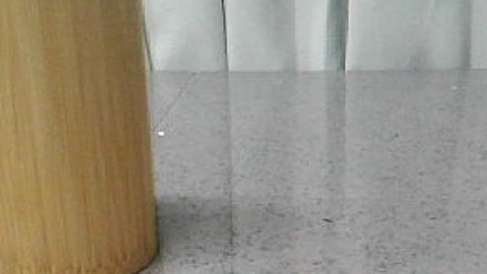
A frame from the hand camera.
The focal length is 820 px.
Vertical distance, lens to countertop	16.4 cm
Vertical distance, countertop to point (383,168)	0.0 cm
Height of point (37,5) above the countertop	12.1 cm
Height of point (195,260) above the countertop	0.0 cm
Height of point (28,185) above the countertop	5.1 cm
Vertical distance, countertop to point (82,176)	5.3 cm
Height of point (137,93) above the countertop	8.1 cm
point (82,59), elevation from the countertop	10.0 cm
